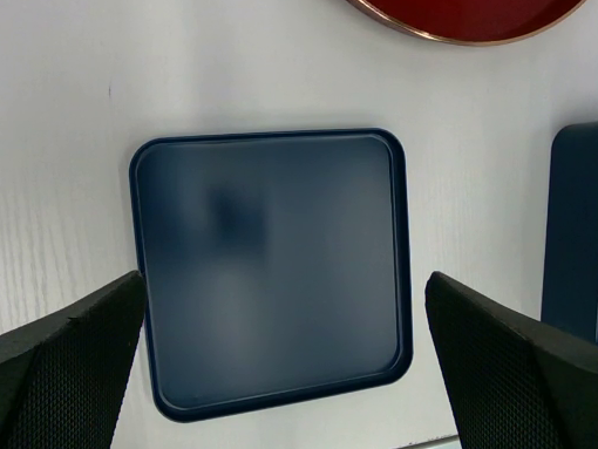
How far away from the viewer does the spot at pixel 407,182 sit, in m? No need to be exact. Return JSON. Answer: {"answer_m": 0.33}
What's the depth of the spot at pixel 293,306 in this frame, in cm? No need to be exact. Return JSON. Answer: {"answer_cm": 32}
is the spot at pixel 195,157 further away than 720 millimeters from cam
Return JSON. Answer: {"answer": false}
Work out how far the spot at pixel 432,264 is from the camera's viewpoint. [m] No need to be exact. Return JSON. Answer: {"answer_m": 0.35}
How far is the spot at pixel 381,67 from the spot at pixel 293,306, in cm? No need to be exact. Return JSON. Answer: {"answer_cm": 18}
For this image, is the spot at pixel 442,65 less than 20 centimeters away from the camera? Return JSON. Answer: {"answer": false}
